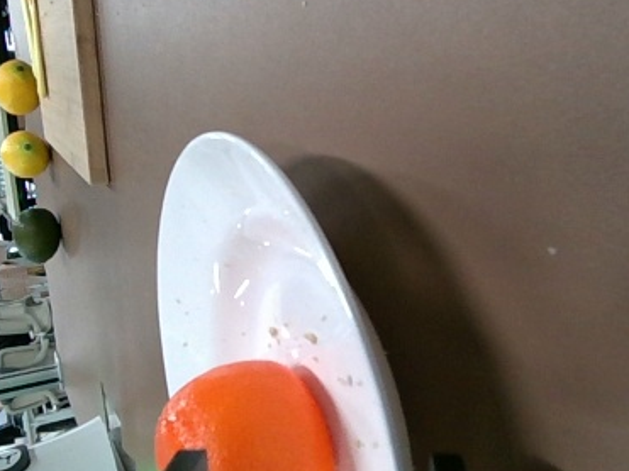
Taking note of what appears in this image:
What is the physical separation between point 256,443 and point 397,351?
0.053 meters

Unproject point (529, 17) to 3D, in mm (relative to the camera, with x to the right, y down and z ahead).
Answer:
(45, -46, 136)

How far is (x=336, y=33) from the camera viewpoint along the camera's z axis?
207 millimetres

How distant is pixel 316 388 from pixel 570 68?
14.0cm

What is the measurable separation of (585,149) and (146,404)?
1.709 ft

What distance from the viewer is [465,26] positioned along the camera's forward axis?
0.154 m

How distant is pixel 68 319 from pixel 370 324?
96.5 centimetres

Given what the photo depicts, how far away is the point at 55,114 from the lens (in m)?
0.714

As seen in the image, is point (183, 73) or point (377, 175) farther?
point (183, 73)

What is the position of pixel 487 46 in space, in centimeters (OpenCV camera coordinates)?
(4.0, -4.3, 14.8)

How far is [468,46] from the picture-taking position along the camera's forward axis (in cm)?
15.4

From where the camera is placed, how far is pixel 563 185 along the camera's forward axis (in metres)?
0.133

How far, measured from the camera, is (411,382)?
19.3 cm

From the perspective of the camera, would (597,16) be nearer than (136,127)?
Yes

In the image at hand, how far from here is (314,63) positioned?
22.3 centimetres

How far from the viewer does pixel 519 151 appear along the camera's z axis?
14.3cm

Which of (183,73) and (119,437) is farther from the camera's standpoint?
(119,437)

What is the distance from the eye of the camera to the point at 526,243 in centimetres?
14.5

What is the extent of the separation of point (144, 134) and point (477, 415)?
0.337m

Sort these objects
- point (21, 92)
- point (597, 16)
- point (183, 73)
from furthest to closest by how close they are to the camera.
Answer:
point (21, 92), point (183, 73), point (597, 16)

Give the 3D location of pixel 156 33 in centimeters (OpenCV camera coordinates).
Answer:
(-9.0, -11.7, 38.7)

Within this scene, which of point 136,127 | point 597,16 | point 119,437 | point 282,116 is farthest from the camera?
point 119,437
